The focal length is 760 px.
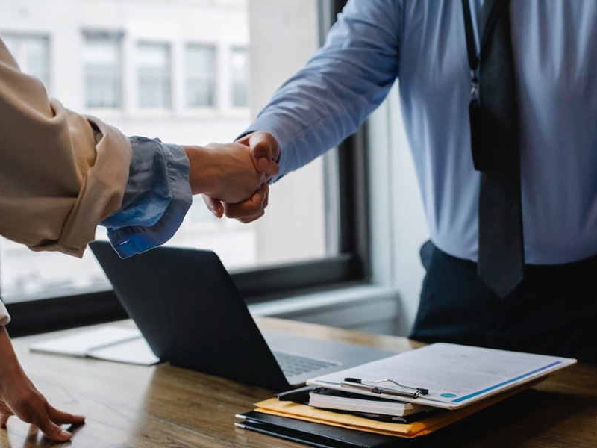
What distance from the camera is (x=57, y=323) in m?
2.04

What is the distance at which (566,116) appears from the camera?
136 centimetres

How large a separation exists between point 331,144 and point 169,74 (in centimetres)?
96

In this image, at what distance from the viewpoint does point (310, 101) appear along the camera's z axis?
5.03 feet

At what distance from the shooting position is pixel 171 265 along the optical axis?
1154 mm

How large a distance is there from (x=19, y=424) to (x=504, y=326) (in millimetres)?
850

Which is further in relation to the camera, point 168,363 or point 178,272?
point 168,363

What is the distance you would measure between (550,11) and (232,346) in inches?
32.9

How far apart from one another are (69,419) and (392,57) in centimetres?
101

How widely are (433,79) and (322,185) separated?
137cm

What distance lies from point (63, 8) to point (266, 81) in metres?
0.80

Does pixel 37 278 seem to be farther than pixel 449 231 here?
Yes

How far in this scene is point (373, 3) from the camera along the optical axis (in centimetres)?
161

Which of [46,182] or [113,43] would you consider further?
[113,43]

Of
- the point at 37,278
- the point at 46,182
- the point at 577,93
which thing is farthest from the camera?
the point at 37,278

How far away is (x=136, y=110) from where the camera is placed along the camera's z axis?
90.1 inches

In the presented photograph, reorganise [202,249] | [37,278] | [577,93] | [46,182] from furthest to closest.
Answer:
1. [37,278]
2. [577,93]
3. [202,249]
4. [46,182]

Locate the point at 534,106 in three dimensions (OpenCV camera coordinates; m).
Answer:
(0.43, -0.22, 1.39)

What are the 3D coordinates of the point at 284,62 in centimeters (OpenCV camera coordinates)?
(-5, -59, 277)

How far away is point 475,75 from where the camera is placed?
4.67ft

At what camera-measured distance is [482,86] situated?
141 centimetres

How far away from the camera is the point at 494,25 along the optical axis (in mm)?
1404

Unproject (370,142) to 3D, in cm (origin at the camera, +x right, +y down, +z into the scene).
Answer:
(27, -30, 286)
